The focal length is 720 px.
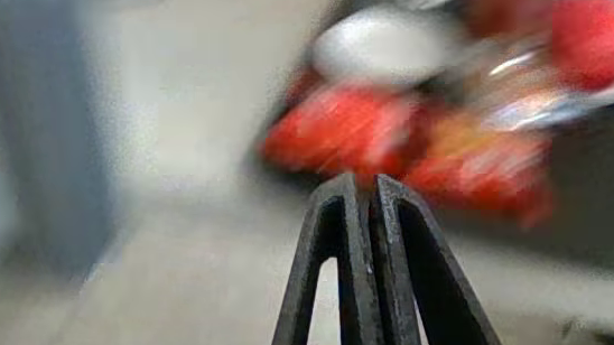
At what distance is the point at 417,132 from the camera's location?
0.522 metres

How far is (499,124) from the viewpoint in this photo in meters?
0.519

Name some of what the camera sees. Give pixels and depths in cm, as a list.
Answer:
- red snack packets (399, 142): 51.1 cm

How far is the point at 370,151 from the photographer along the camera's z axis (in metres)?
0.499

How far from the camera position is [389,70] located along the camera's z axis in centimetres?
58.3
